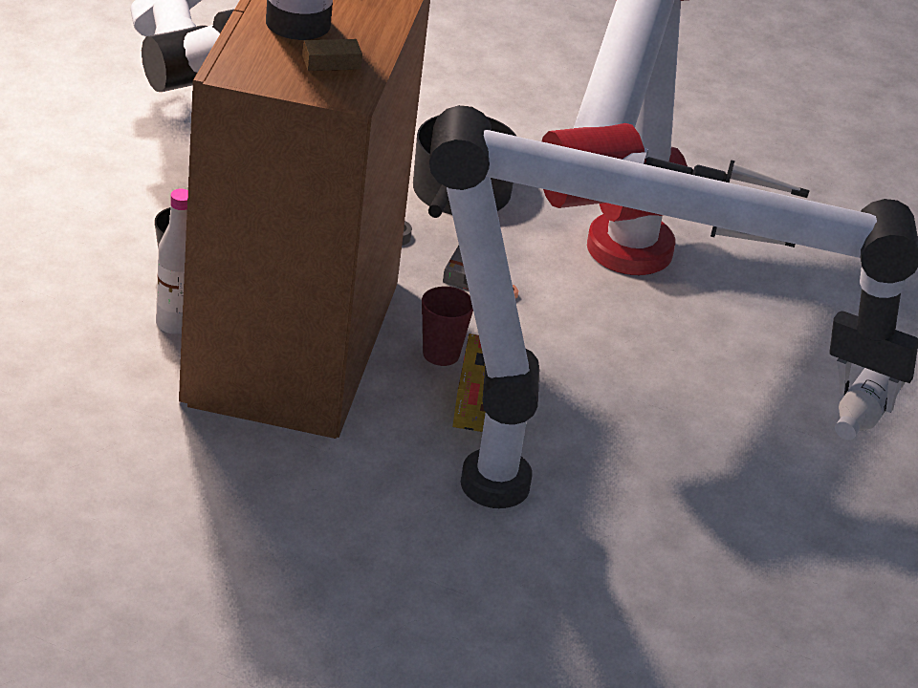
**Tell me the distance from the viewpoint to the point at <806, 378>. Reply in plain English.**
It's about 3.43 metres away.

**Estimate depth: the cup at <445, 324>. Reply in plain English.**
About 3.30 metres.

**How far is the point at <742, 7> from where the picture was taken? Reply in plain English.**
4.35 metres.

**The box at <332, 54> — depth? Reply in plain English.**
Maybe 2.94 metres.

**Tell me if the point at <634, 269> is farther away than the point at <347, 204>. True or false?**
True.

